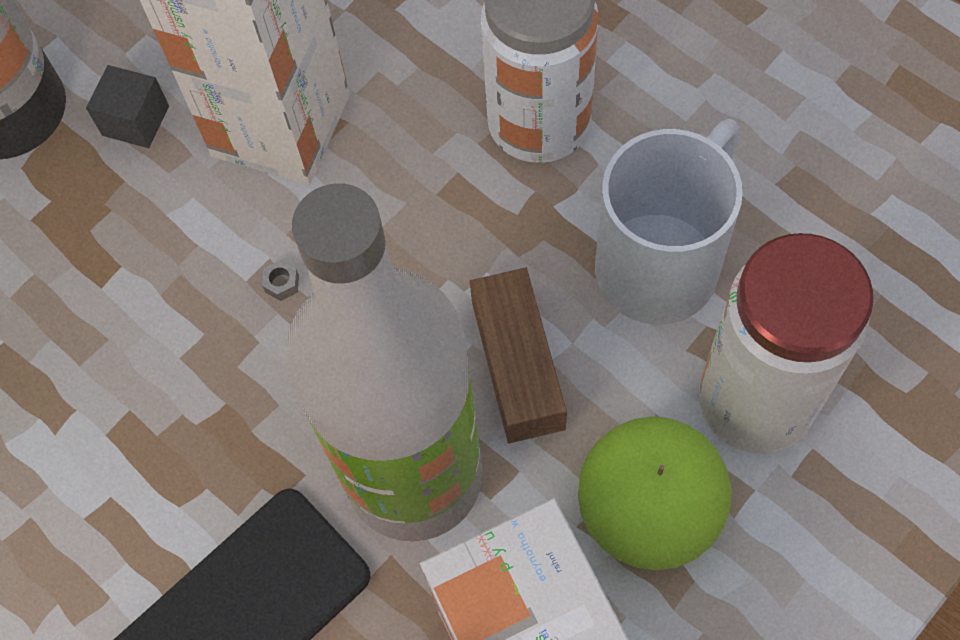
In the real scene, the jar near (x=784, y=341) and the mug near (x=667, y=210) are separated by 19.9 cm, point to point.
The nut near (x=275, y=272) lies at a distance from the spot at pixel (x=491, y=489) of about 18.2 cm.
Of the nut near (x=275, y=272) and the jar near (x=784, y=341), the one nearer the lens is the jar.
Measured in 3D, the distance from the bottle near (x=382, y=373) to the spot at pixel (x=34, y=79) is 38.6 cm.
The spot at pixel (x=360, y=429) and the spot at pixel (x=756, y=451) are 26.7 cm apart.
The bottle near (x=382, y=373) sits 50.6 cm from the camera.
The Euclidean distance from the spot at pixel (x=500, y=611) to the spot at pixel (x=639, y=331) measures 23.9 cm.
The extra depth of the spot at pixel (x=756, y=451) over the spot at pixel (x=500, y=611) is 15.2 cm.
